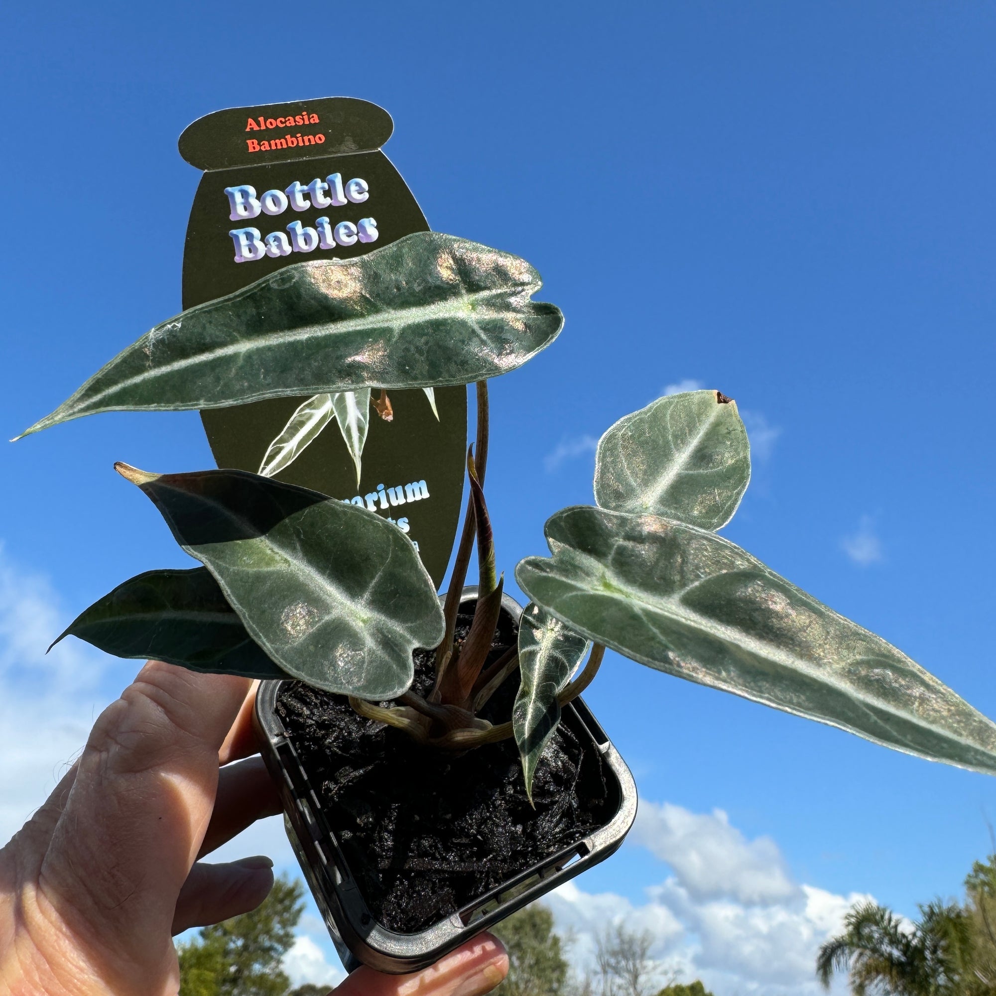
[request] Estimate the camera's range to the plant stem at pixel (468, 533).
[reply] It's about 25.6 cm away.
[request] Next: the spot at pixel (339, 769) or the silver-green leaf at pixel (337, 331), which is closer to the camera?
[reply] Pretty sure it's the silver-green leaf at pixel (337, 331).
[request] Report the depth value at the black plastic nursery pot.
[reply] Depth: 26.9 cm.
